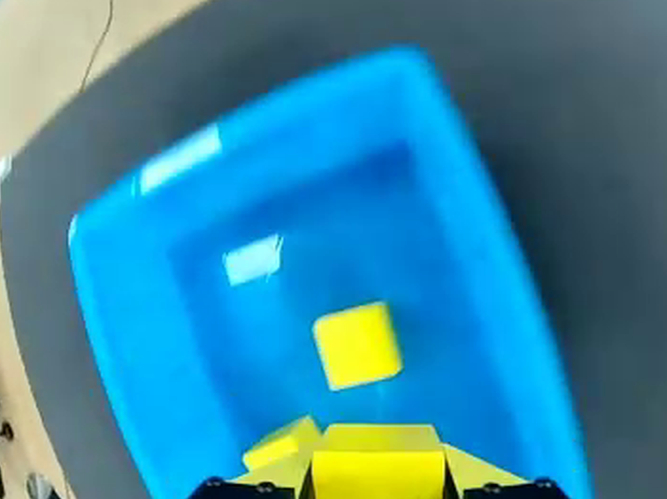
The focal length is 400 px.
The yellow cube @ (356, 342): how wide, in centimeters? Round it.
3
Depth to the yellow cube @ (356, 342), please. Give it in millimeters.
170
